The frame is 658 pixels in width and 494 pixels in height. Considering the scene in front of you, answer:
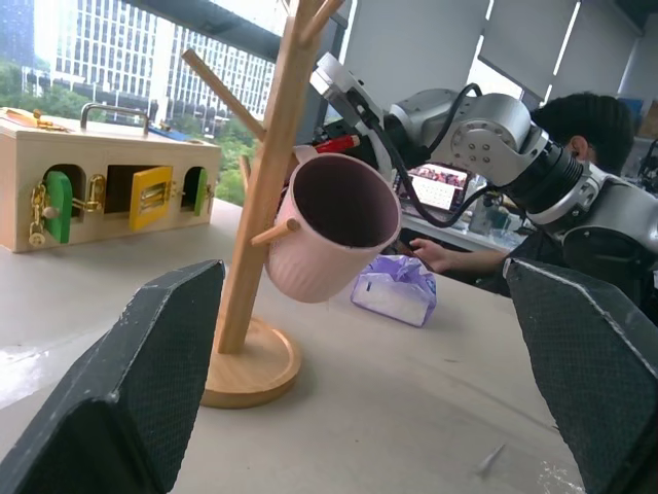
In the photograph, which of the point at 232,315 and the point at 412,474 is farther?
the point at 232,315

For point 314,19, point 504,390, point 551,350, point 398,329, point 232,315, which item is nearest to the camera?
point 551,350

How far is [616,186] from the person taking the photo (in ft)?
1.21

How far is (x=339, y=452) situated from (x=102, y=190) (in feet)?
1.36

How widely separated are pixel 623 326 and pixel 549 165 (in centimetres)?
34.4

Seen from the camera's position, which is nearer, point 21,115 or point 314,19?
point 314,19

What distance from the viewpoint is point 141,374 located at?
6.0 cm

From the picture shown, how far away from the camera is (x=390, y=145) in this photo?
350mm

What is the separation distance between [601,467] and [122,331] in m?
0.08

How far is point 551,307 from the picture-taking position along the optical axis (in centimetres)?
8.0

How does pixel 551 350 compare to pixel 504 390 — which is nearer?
pixel 551 350

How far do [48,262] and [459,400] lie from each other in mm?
438

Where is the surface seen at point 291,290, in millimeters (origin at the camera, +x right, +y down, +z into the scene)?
(-30, 34, 318)

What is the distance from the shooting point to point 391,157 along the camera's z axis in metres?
0.35

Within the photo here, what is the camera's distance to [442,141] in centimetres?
37.4

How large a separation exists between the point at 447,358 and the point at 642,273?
196mm

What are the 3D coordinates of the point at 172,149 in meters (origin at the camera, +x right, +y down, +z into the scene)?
(-0.220, -0.136, 0.563)

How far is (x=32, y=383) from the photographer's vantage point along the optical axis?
264mm

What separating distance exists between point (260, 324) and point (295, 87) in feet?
0.73

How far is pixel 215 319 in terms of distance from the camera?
0.09 metres

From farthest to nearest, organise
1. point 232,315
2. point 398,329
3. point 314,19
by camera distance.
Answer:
point 398,329 → point 232,315 → point 314,19

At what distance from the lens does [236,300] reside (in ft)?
1.03

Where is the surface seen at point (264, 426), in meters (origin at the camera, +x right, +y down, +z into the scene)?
(-0.045, 0.124, 0.279)
